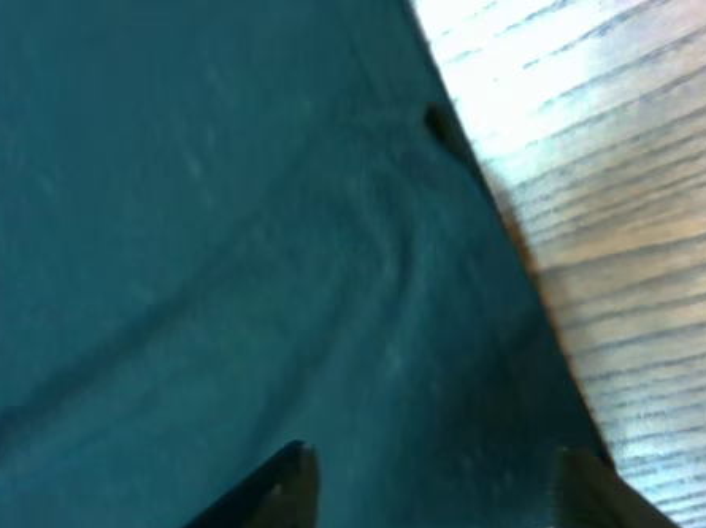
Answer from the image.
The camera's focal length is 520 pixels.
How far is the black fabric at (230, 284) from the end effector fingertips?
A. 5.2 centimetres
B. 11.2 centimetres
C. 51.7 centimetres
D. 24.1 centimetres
B
